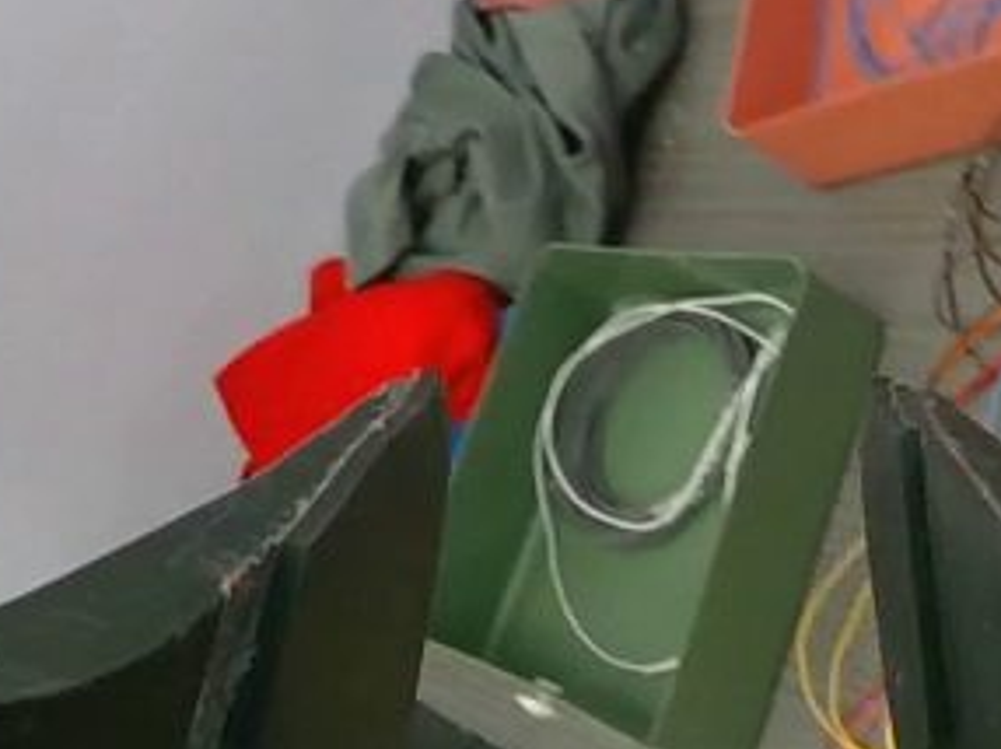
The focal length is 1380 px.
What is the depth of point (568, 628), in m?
0.631
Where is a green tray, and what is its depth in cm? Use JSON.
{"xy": [719, 593], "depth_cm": 51.5}
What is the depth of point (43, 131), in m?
0.826
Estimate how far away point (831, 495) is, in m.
0.556
